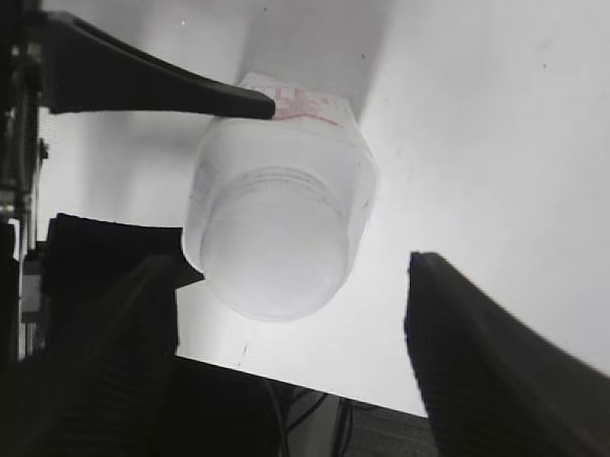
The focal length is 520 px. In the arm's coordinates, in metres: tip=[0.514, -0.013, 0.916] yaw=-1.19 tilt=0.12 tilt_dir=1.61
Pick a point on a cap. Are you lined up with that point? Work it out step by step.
Cap: pixel (272, 256)
Where the gripper would land: (297, 267)
Error right in the image ~ -0.006 m
Error up in the image ~ 0.003 m
Image right, in the arm's axes = (cos(yaw), sin(yaw)) = (cos(-1.19), sin(-1.19)) = (0.372, -0.928)
Image up, in the arm's axes = (-sin(yaw), cos(yaw)) = (0.928, 0.372)
Move = error right * image right + error up * image up = -0.006 * (0.372, -0.928) + 0.003 * (0.928, 0.372) = (0.001, 0.007) m
Target = tip + move = (0.514, -0.013) + (0.001, 0.007) = (0.515, -0.006) m
Length of the move = sqrt(0.001**2 + 0.007**2) = 0.007 m
Lined up (within 0.02 m)? 0.007 < 0.02, so yes
